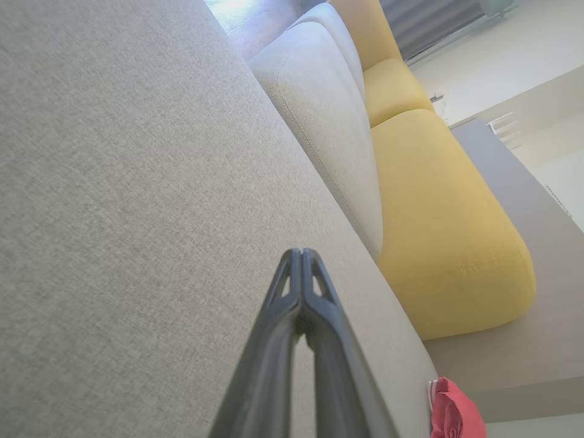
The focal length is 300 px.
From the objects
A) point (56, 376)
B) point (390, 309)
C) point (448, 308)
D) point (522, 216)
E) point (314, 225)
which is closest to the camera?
point (56, 376)

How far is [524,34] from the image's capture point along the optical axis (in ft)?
7.211

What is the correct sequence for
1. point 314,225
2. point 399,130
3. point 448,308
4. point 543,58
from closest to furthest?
point 314,225 < point 448,308 < point 399,130 < point 543,58

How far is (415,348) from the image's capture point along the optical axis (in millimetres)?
548

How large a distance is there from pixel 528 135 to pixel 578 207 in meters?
0.716

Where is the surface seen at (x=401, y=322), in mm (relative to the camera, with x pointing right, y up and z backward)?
(200, -189, -528)

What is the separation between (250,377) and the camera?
0.058 metres

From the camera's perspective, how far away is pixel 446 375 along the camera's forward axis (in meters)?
0.828

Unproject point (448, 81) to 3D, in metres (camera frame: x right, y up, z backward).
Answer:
(1.223, 1.083, -2.316)

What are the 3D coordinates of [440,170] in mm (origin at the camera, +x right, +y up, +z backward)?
(525, 174, -1045)

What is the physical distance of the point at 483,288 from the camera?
2.424ft

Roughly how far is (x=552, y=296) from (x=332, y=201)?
0.816 meters

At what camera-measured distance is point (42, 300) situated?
0.398 ft

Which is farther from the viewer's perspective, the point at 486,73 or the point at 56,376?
the point at 486,73

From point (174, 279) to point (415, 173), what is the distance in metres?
1.087

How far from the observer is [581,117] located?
64.33 inches

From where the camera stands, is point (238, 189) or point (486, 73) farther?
point (486, 73)

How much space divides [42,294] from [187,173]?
11.4 centimetres

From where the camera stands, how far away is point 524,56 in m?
1.959

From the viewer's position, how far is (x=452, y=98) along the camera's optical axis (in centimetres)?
205.8

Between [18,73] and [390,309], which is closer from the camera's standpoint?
[18,73]

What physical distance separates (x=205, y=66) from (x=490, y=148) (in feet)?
5.264

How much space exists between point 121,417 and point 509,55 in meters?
2.855
